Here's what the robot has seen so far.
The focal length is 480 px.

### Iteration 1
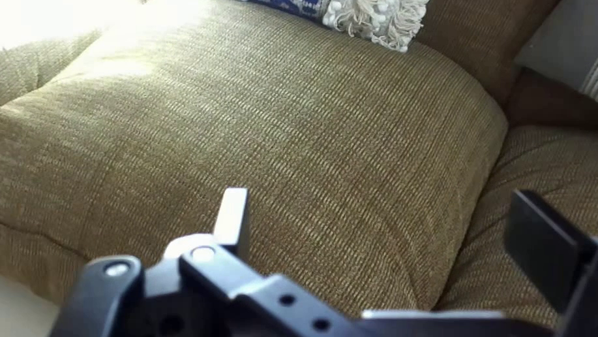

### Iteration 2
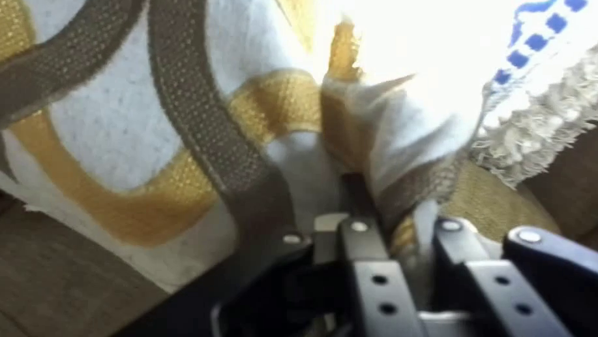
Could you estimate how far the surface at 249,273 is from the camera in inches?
around 4.2 inches

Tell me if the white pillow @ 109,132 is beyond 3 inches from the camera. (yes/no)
yes

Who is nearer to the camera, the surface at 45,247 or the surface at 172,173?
the surface at 172,173

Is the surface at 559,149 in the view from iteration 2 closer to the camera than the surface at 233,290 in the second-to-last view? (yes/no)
no

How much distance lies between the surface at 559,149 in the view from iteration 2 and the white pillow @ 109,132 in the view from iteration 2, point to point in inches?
around 20.6 inches

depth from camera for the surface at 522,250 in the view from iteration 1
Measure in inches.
around 5.9 inches

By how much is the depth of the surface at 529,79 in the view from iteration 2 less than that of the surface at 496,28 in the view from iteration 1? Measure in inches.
4.6 inches

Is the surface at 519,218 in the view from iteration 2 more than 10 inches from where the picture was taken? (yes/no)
yes

